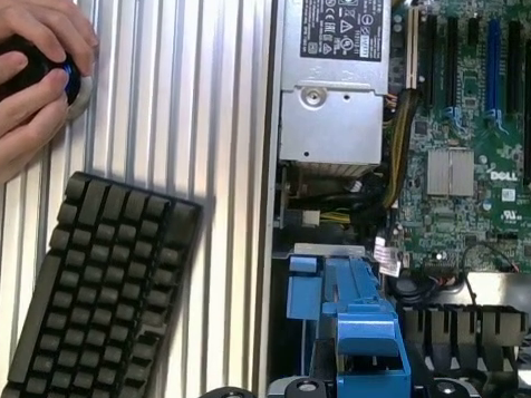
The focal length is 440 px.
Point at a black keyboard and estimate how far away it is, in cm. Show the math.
Position in the image: (122, 244)
Endpoints: (30, 304), (160, 344)
Span in pixels = sqrt((160 - 30)^2 + (344 - 304)^2) = 136 px
Actual span: about 12.0 cm
Distance = focal length * actual span / span in pixels = 440 * 12.0 / 136 = 38.8 cm
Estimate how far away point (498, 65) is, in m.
0.42
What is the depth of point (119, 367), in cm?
38.2
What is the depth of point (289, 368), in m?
0.31
